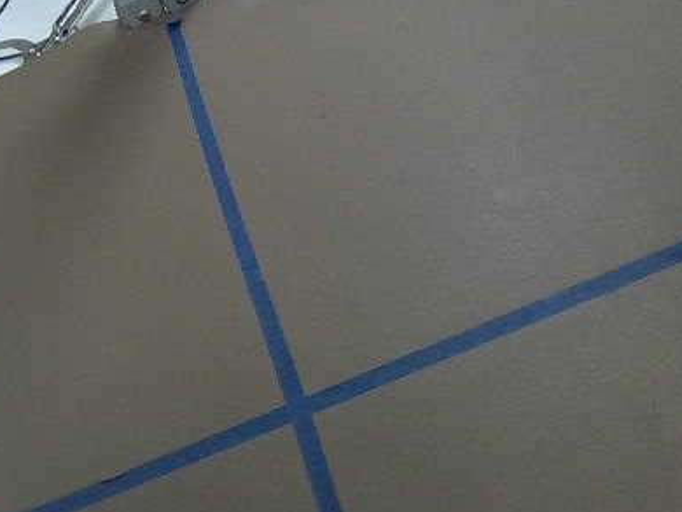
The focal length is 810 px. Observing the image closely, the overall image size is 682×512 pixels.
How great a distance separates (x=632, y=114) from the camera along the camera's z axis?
43.7 cm

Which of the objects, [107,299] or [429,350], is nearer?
[429,350]

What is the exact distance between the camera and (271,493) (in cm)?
35.9

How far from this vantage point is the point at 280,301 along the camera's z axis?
1.386ft

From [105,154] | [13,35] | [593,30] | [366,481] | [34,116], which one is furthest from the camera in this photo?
[13,35]

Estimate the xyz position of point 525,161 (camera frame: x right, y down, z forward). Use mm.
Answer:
(96, -50, 436)

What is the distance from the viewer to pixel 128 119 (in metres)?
0.55

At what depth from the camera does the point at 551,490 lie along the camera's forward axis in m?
0.33

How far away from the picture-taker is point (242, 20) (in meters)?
0.58

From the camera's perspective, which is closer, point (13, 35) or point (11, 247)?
point (11, 247)

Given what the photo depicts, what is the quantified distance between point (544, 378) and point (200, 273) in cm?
19.3

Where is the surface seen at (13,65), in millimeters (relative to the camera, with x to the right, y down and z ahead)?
(-358, -209, 848)

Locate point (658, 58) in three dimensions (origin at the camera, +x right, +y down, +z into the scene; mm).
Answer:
(171, -107, 455)

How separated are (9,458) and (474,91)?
1.075 feet

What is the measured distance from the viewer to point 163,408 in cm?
40.1

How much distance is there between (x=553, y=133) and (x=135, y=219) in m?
0.25

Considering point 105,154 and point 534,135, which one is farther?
point 105,154

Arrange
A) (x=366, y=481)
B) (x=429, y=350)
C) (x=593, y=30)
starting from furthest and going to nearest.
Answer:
(x=593, y=30), (x=429, y=350), (x=366, y=481)

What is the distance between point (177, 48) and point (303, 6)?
0.321 feet

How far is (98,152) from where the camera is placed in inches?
21.19

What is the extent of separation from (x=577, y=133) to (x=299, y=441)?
0.22 metres

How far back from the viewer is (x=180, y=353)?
1.374 ft

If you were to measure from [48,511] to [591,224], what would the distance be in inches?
11.71
